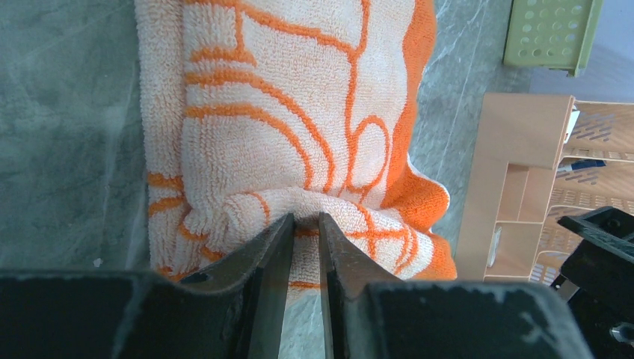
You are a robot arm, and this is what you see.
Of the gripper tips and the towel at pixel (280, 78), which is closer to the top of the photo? The towel at pixel (280, 78).
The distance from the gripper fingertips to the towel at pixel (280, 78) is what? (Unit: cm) roughly 6.3 cm
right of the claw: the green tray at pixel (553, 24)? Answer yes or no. Yes
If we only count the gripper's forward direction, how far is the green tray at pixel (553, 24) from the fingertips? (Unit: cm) About 32.0 cm.
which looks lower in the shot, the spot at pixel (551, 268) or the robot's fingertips The spot at pixel (551, 268).
